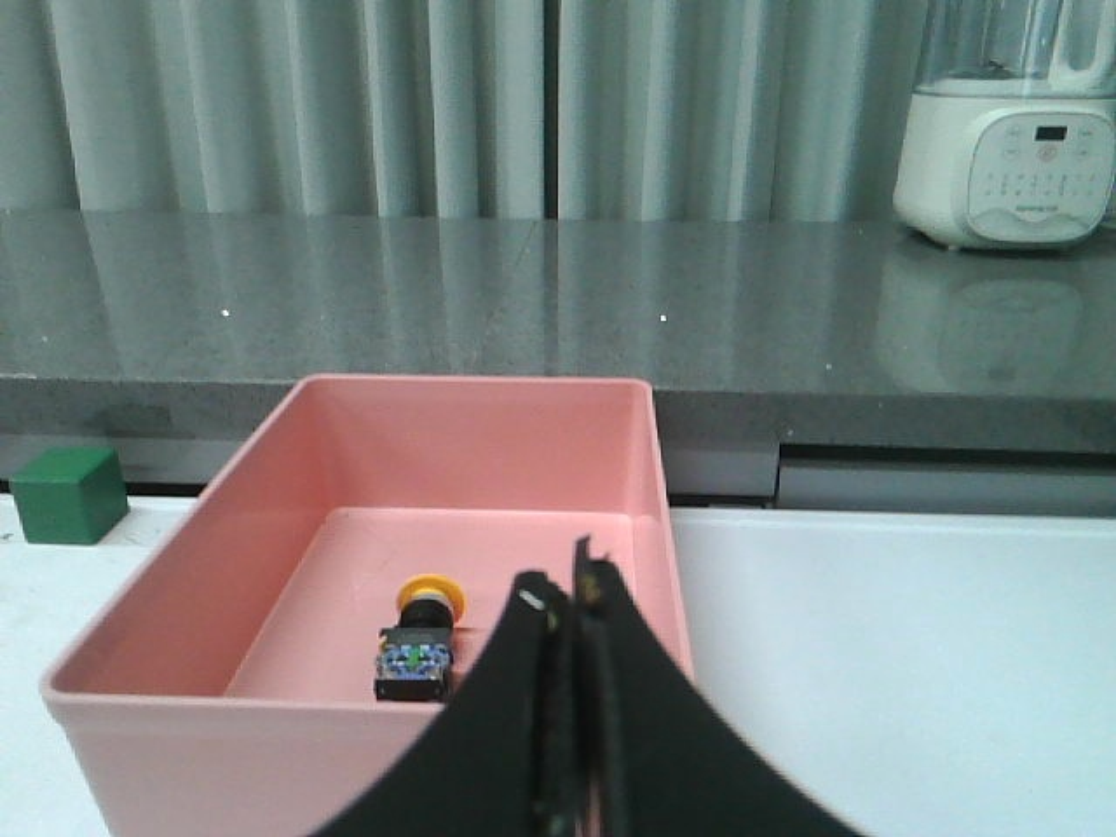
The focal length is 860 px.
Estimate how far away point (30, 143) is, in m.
1.210
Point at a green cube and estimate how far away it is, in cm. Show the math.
Pixel: (72, 497)
Opposite edges: (69, 447), (69, 543)
Apparent size = 543 - 447 = 96 px
Real size: about 6.7 cm
Distance = focal length * real size / apparent size = 860 * 6.7 / 96 = 60.0 cm
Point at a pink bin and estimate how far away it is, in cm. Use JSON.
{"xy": [215, 705], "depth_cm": 30.4}
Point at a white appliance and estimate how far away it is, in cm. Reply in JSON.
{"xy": [1008, 143], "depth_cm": 88.7}
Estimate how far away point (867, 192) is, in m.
1.181
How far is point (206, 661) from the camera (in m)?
0.433
